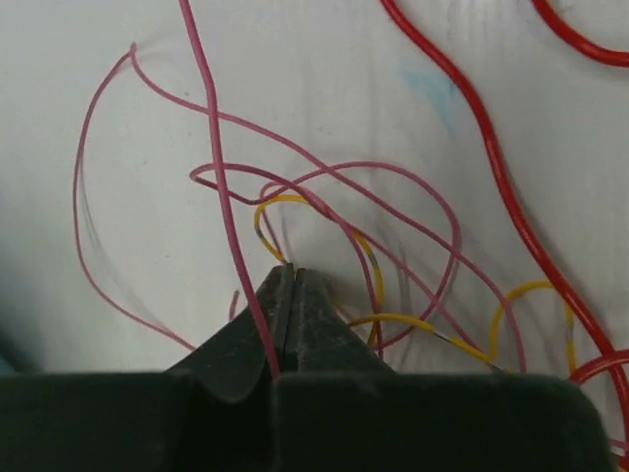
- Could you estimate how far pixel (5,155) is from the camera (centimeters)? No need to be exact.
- 21 centimeters
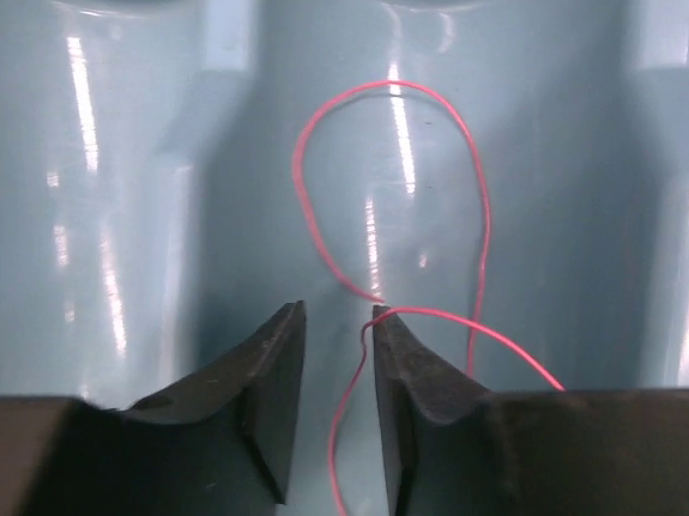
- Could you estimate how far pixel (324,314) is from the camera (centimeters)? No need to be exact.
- 17 centimeters
